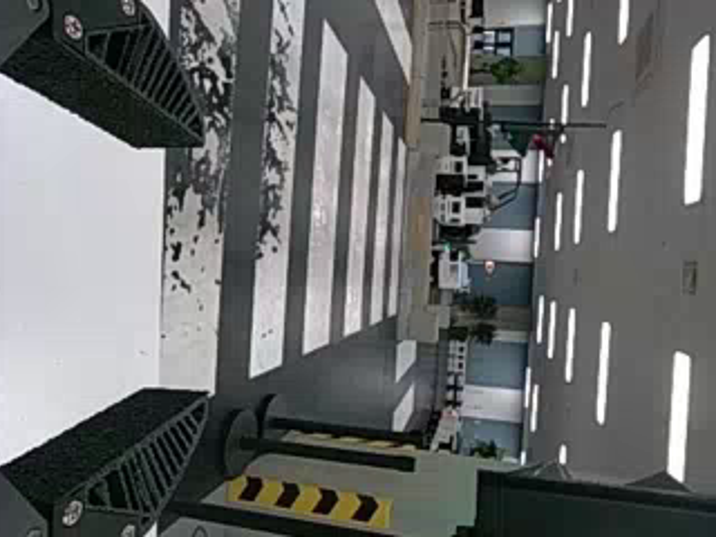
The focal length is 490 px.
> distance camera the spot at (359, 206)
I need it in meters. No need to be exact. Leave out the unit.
4.32
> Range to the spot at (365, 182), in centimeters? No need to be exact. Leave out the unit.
450
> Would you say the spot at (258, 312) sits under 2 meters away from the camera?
no
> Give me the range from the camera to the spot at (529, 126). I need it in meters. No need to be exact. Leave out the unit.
6.08
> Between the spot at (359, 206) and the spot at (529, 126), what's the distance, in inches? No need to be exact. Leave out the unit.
121
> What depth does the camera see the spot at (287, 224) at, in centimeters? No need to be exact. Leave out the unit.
287
